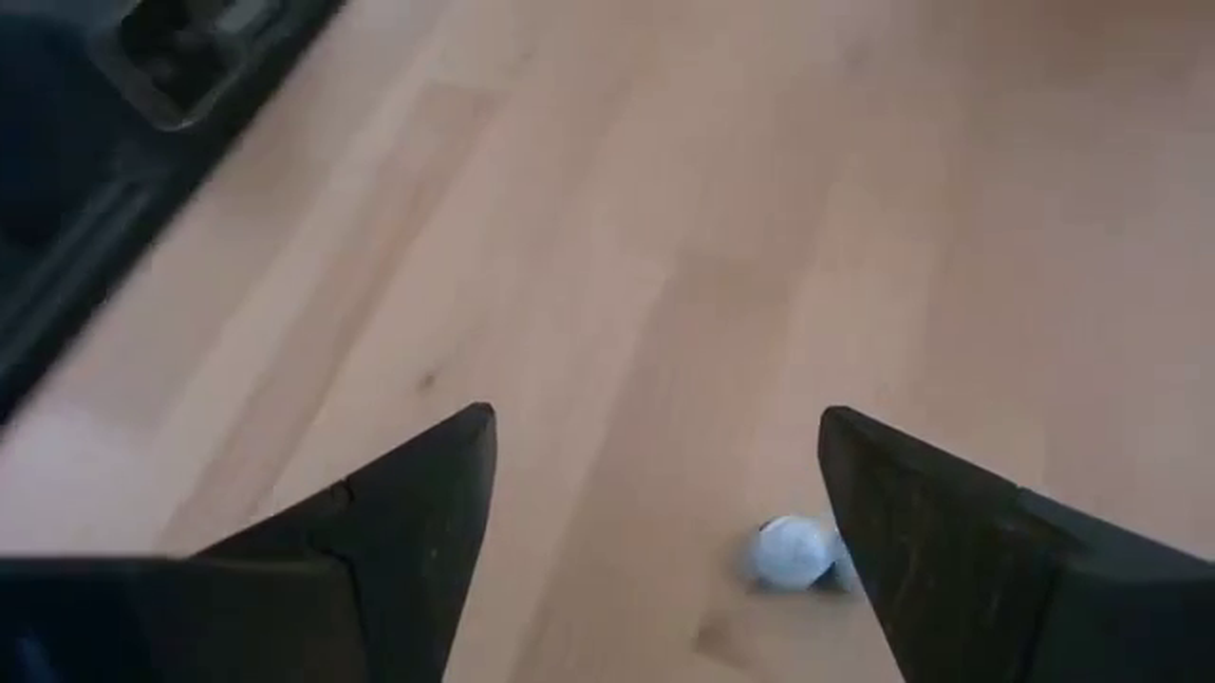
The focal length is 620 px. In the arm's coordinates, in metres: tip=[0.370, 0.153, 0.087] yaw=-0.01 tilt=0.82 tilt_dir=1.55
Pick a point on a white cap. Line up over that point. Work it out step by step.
White cap: pixel (788, 553)
Spot straight below the gripper: (640, 528)
Gap right in the image ≈ 0.035 m
Gap up in the image ≈ -0.012 m
Image right, in the arm's axes = (cos(yaw), sin(yaw)) = (cos(-0.01), sin(-0.01)) = (1.000, -0.010)
Image up, in the arm's axes = (-sin(yaw), cos(yaw)) = (0.010, 1.000)
Move = gap right * image right + gap up * image up = 0.035 * (1.000, -0.010) + (-0.012) * (0.010, 1.000) = (0.035, -0.012) m
Goal = tip + move = (0.370, 0.153) + (0.035, -0.012) = (0.405, 0.141) m
Length of the move = sqrt(0.035^2 + (-0.012)^2) = 0.037 m
Lined up already (within 0.02 m)? 0.037 >= 0.02, so no
